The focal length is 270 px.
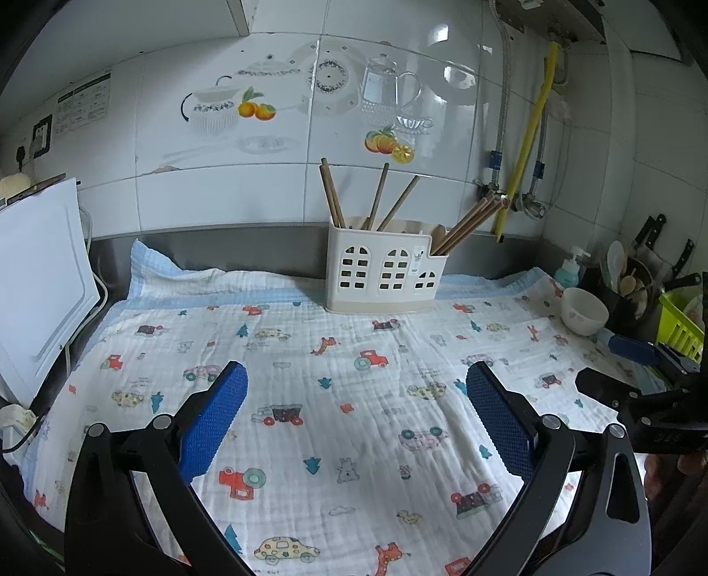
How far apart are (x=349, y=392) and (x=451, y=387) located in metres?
0.128

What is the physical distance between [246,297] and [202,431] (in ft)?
1.309

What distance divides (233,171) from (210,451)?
0.449 meters

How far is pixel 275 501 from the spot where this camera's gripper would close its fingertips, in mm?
171

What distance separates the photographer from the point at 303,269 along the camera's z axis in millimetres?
500

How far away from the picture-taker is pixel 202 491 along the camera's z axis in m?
0.161

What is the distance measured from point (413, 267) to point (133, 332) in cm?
45.8

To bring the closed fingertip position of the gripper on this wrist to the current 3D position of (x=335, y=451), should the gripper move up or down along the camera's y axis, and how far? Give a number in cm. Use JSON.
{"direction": "down", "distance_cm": 12.5}

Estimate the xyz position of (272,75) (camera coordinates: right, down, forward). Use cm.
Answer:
(-13.9, -35.0, 33.7)

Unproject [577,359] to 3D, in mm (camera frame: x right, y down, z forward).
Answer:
(405, 134, 365)

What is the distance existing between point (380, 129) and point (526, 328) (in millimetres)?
457

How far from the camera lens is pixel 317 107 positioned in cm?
38.7

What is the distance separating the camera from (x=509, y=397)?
7.8cm

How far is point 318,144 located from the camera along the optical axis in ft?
1.380

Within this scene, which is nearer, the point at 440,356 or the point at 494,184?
the point at 440,356

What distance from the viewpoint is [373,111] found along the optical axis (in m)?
0.413

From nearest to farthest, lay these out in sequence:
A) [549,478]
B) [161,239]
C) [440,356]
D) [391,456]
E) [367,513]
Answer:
[549,478]
[367,513]
[391,456]
[440,356]
[161,239]

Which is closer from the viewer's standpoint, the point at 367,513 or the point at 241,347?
the point at 367,513

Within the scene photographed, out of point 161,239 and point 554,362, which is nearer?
point 554,362

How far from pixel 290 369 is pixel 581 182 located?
776 millimetres

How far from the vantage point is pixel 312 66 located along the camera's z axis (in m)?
0.346

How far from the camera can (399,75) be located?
0.384m

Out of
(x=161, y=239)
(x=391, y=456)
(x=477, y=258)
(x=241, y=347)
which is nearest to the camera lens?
(x=391, y=456)

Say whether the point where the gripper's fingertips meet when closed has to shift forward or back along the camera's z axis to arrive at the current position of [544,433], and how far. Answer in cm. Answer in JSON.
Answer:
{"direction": "back", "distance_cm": 7.2}

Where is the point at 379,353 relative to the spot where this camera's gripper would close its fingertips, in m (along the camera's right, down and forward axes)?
(0.032, 0.056, 0.232)

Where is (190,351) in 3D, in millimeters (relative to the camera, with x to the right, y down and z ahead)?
(-227, 88, 314)

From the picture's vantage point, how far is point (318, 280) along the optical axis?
0.503 m
